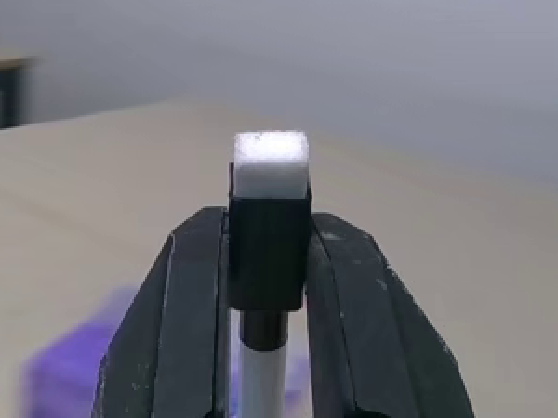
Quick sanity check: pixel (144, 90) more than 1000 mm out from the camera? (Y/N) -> Y.
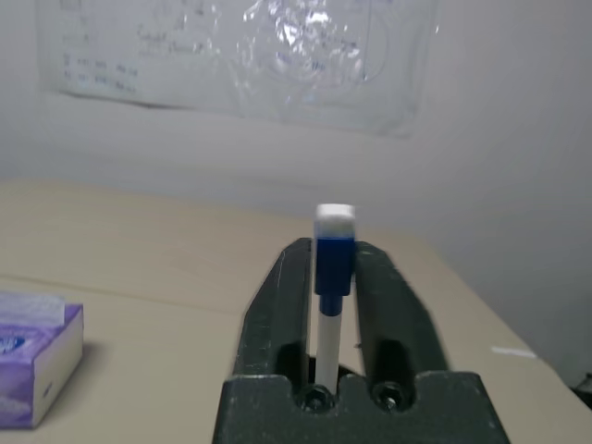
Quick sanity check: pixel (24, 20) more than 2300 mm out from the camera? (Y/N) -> N.
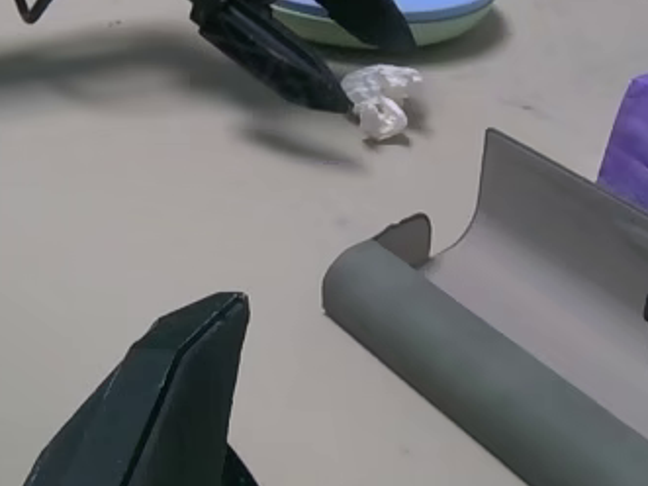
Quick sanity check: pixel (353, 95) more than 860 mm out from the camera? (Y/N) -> N.
